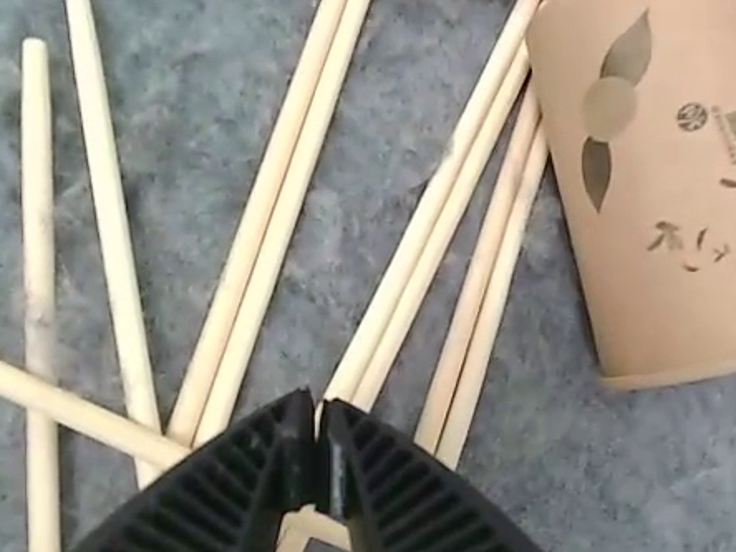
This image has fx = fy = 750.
<question>What's the range from the camera to pixel (415, 126) (millimeters)? Reply in plain English.</question>
<answer>I'd say 187 mm.</answer>
<question>Which is closest to the camera between pixel (29, 189) and pixel (464, 488)? Reply in plain English.</question>
<answer>That would be pixel (464, 488).</answer>
<question>how far away is pixel (687, 352) from the camera in this shot
(Unit: millimeters) Reply in plain English.</question>
<answer>Roughly 149 mm.</answer>
<question>How much distance lies between pixel (687, 352) and pixel (431, 405), point to point (millimeters)? Reply in plain English.</question>
<answer>Straight line: 57 mm.</answer>
<question>Depth reading at pixel (431, 405) (millimeters)? Reply in plain English.</question>
<answer>It's about 174 mm away.</answer>
<question>Is the gap between the camera and pixel (585, 87) smaller than 110 mm? Return a boolean.</question>
<answer>False</answer>
<question>Judge whether pixel (191, 42) lies more than 300 mm away from the camera. Return a boolean.</question>
<answer>False</answer>
